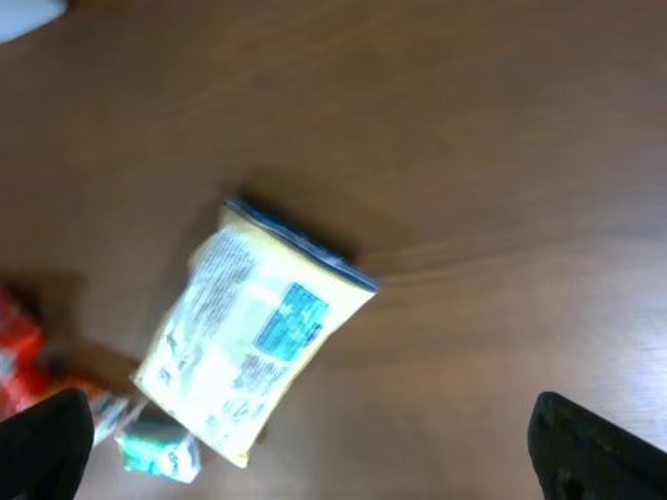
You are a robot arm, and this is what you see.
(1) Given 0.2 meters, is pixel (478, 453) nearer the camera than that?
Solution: Nope
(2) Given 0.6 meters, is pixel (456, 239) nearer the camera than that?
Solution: Yep
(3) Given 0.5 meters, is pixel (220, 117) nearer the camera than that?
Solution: Yep
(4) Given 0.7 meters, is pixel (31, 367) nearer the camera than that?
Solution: Yep
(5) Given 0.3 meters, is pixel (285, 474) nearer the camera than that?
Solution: Nope
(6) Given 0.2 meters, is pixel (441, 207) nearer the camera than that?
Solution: Nope
